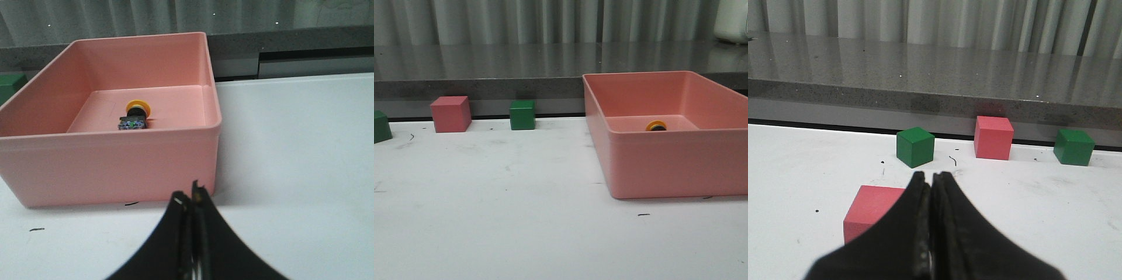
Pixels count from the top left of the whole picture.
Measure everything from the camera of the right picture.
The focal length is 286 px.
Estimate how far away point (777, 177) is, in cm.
43.5
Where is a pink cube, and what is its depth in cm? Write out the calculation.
Location: (868, 212)
Endpoints: (843, 235), (884, 186)
Apparent size = √((884 − 843)² + (235 − 186)²) = 64 px
Actual size ≈ 6.7 cm
Depth = focal length × actual size / apparent size = 286 × 6.7 / 64 = 29.9 cm
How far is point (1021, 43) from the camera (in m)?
1.118
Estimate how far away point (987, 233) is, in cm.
7.5
